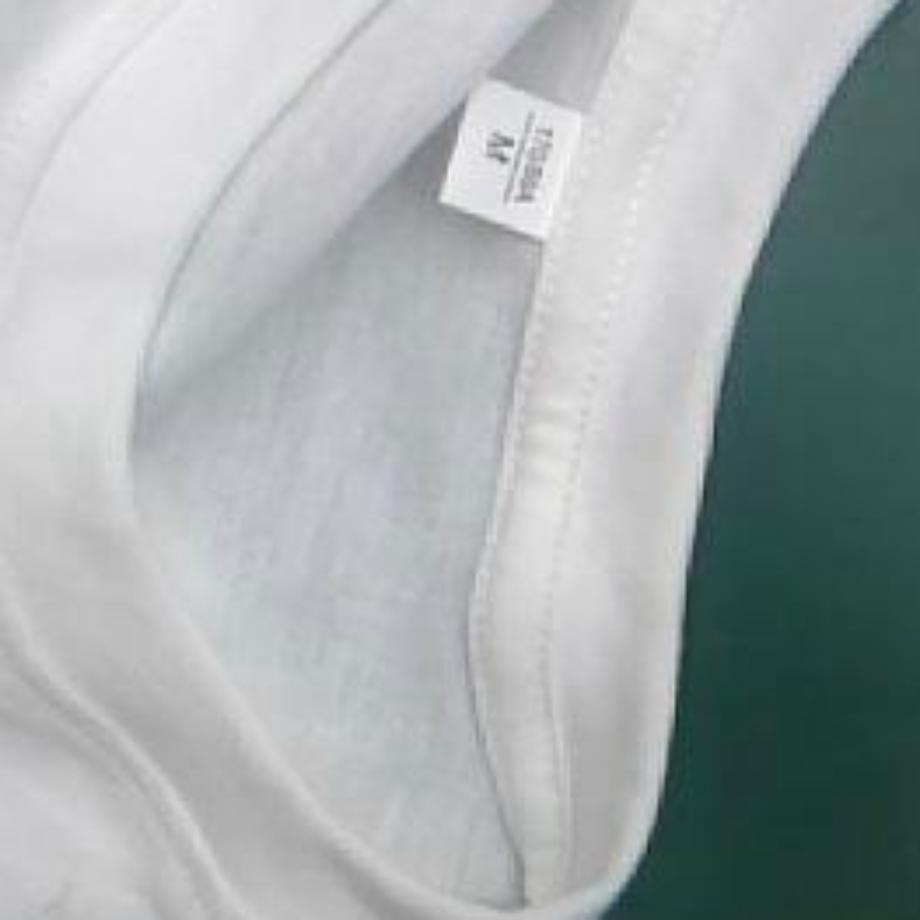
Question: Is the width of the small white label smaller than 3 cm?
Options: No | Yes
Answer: Yes

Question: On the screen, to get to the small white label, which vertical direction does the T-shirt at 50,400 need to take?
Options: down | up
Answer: up

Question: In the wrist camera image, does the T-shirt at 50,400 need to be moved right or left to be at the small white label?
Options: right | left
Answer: right

